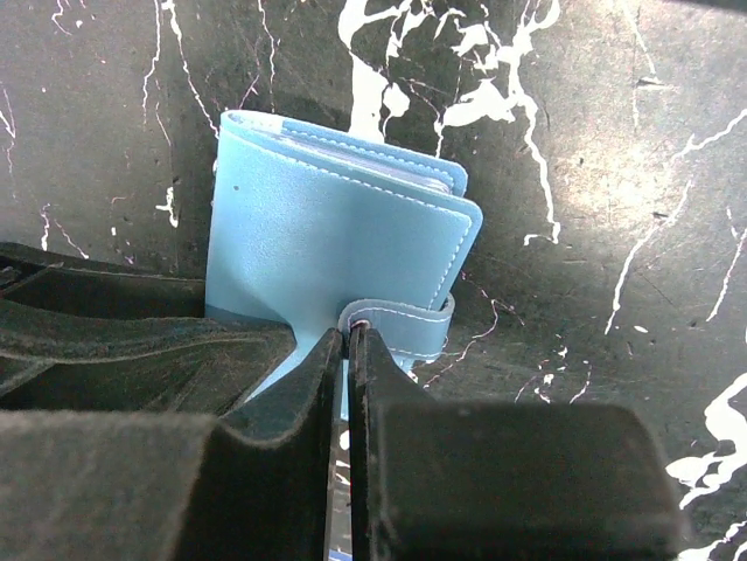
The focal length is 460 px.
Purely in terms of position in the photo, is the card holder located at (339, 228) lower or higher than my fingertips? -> higher
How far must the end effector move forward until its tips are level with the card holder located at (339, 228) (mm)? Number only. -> 13
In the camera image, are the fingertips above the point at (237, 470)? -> yes
